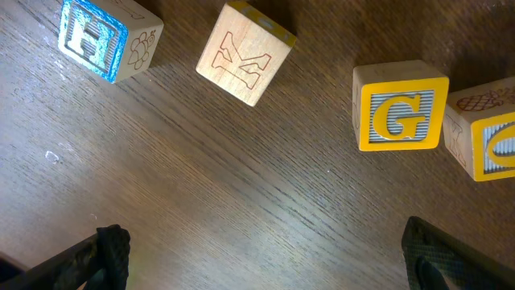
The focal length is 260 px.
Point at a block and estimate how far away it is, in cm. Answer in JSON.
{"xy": [249, 45], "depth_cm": 10.4}
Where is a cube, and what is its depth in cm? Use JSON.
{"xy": [399, 89], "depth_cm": 10.1}
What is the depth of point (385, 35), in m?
0.117
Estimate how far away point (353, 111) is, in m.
0.130
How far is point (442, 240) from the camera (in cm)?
7.2
